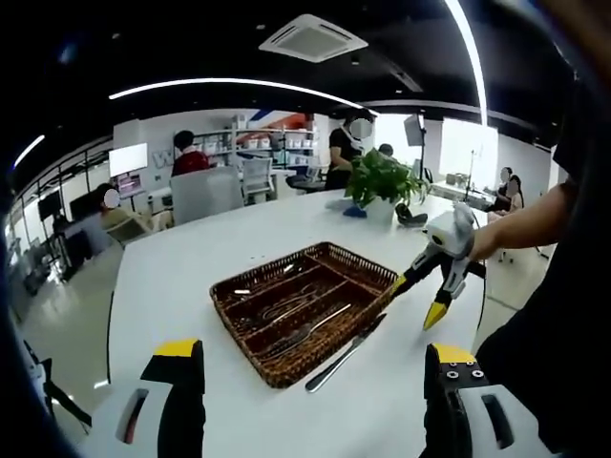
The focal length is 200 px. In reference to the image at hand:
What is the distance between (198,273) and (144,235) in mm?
1586

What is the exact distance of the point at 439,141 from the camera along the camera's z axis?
368.1cm

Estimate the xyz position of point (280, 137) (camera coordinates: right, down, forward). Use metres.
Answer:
(-0.738, -2.238, 3.628)

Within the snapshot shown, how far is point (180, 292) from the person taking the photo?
0.414 metres

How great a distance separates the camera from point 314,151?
5.727 metres

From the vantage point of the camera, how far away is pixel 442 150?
3696 millimetres

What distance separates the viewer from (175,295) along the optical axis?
0.402 meters

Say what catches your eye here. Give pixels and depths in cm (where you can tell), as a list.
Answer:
- wicker tray [285, 368]
- potted plant [383, 182]: 76.2 cm
- white worktop [181, 276]: 47.6 cm

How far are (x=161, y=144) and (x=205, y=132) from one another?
1.262 metres

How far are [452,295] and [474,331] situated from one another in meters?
0.177

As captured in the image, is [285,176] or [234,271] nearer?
[234,271]

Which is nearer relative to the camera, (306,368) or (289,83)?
(306,368)

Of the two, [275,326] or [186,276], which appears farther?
[186,276]

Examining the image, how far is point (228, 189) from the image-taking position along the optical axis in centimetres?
113.7

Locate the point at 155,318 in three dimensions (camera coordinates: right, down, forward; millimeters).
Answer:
(-361, 158, 321)

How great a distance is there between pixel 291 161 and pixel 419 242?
5.196m

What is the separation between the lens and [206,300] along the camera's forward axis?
405mm

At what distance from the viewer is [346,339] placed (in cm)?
31.6
